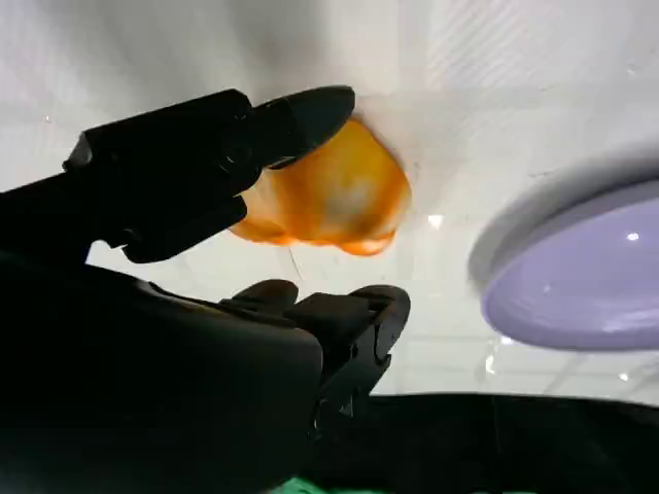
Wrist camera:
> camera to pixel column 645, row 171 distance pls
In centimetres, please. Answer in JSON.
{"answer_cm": 19.9}
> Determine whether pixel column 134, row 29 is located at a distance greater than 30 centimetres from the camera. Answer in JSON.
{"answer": false}
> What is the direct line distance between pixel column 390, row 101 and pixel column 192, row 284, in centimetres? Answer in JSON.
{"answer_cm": 24.9}
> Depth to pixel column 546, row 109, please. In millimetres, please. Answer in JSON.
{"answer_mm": 177}
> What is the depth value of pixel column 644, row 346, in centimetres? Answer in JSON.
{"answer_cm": 31.1}
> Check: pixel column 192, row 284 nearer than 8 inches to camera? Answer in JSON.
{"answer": false}
